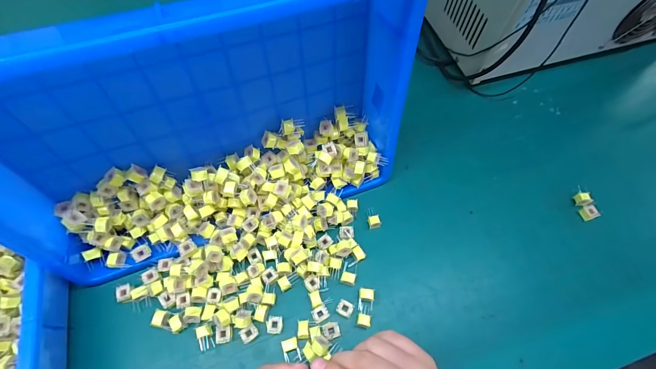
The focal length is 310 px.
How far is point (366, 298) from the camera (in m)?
0.33
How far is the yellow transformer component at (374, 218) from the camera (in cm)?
38.3
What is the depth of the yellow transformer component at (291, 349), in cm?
31.4
